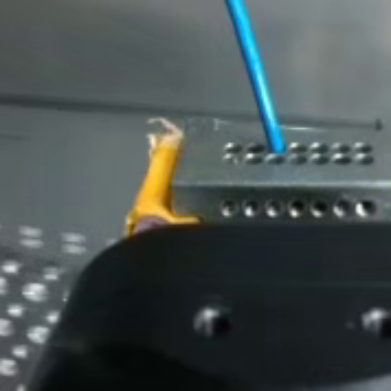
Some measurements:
(1) How much distance separates the camera from the connector at [295, 170]? No need to be exact. Spell it out.
Solution: one hundred twenty-three millimetres
(2) Between the spot at [308, 249] and the connector at [295, 170], how far is it? No need to be exact. Spell it out.
Solution: thirty-eight millimetres
(3) How long would a straight line from the spot at [198, 354] to the spot at [288, 139] be? No need to be exact. Spell it out.
Solution: sixty-eight millimetres
(4) From the camera, how far is the spot at [308, 249]? No need to be exact. Spell it out.
Solution: eighty-seven millimetres
